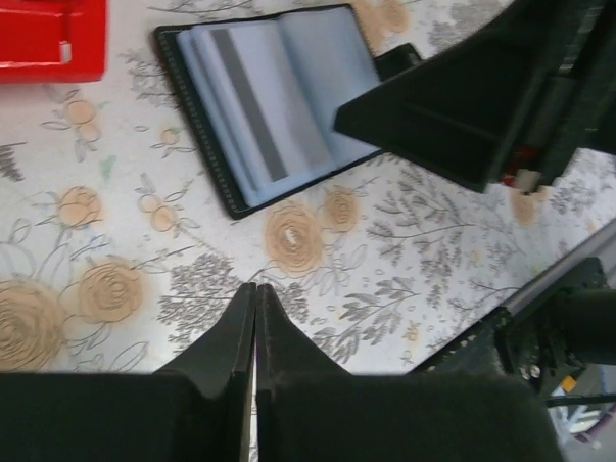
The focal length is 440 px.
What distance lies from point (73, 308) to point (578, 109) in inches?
8.48

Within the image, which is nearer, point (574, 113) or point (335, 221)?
point (574, 113)

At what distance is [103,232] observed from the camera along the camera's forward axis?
189mm

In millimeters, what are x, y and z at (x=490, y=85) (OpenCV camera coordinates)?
(76, -61, 192)

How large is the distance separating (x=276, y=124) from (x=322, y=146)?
0.113ft

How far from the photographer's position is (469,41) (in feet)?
0.607

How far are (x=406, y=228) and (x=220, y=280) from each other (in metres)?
0.149

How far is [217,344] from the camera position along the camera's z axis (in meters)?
0.089

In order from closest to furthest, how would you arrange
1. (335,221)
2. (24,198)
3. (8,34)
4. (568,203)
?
(8,34), (24,198), (335,221), (568,203)

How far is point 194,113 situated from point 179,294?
91 mm

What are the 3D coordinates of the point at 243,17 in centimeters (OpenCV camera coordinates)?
(-3.8, -12.4, 25.4)

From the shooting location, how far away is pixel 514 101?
7.41 inches

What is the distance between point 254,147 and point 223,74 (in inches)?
1.64

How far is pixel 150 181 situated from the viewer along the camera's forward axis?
20.6 centimetres

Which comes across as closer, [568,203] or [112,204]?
[112,204]

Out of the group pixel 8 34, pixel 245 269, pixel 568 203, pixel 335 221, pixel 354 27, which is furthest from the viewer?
pixel 568 203

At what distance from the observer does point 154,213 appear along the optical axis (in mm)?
205

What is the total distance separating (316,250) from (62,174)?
142 millimetres

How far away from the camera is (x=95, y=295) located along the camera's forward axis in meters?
0.182

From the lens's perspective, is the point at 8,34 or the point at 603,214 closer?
the point at 8,34

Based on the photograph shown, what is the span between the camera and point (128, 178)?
199 mm

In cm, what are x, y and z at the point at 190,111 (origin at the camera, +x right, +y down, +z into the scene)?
(-6.0, -6.0, 21.8)

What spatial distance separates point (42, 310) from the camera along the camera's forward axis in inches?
6.65
